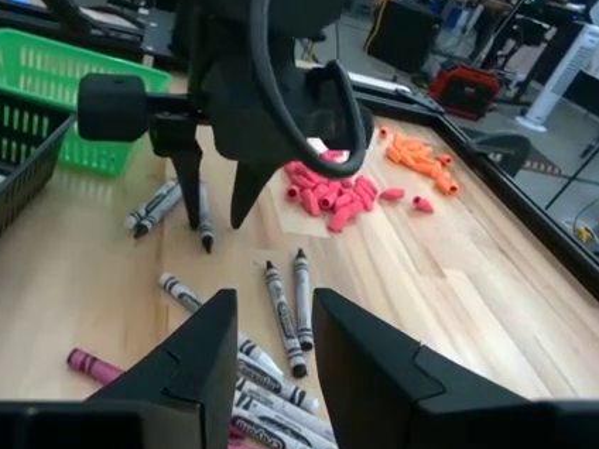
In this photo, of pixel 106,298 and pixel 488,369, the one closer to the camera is pixel 106,298.
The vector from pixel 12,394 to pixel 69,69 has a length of 304 millimetres.
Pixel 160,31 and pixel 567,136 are 3996 millimetres apart.
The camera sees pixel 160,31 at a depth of 588 millimetres.
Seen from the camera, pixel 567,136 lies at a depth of 3866 millimetres.
